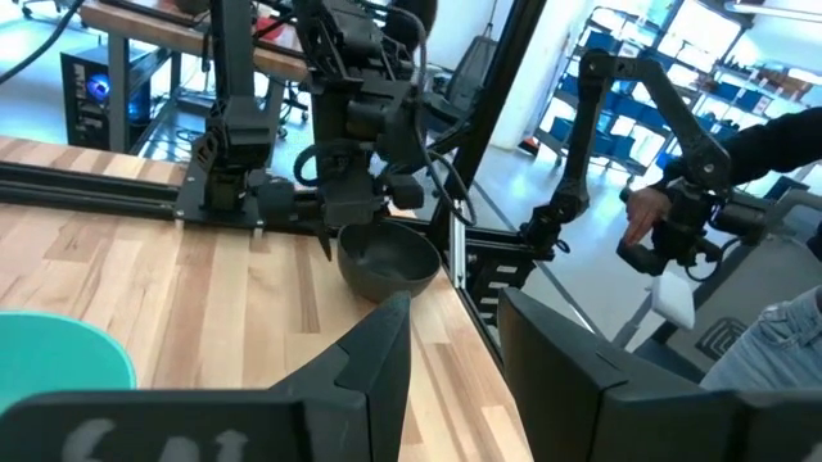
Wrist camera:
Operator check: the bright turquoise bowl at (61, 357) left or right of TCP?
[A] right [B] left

[B] left

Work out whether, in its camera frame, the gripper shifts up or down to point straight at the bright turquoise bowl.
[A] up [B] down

[B] down

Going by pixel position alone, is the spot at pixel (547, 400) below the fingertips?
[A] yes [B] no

[A] yes

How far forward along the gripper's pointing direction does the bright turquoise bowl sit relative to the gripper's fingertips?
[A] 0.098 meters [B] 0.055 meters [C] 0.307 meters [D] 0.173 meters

[A] 0.098 meters

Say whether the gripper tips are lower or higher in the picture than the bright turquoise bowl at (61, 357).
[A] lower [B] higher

[B] higher

